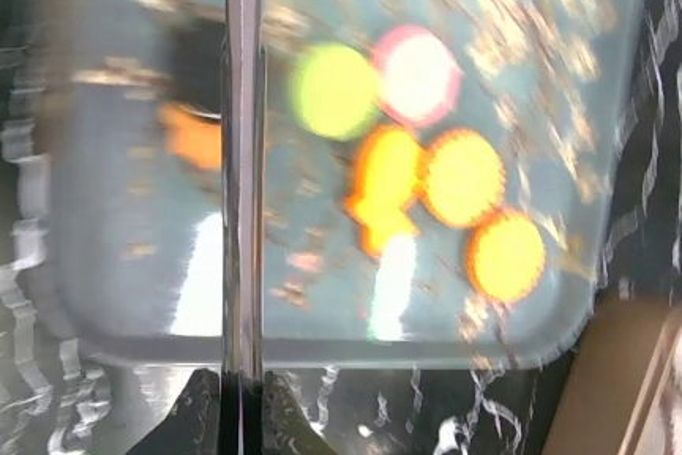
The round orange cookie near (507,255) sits 33.9 centimeters from the camera.
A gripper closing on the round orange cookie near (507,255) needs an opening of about 4.9 centimeters.
